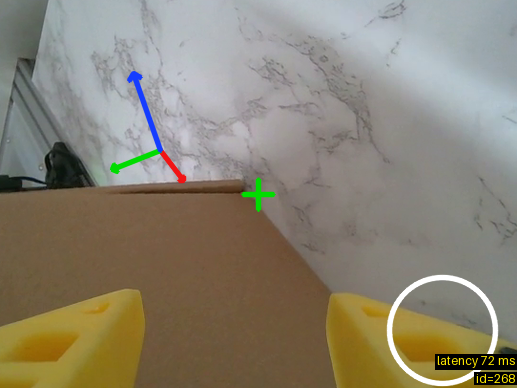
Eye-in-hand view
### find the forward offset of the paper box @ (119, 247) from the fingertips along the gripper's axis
Only counting the approach direction, the paper box @ (119, 247) is forward of the fingertip plane by 2.4 inches.

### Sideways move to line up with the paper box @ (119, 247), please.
The left-right offset of the paper box @ (119, 247) with respect to the end effector is 2.0 inches left.

